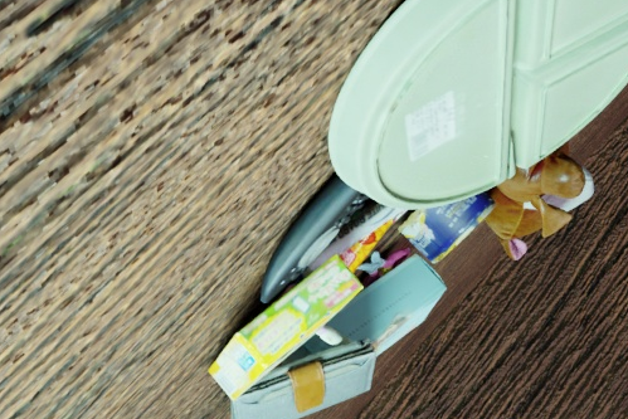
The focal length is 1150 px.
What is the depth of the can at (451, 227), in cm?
107.1
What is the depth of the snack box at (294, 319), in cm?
78.9
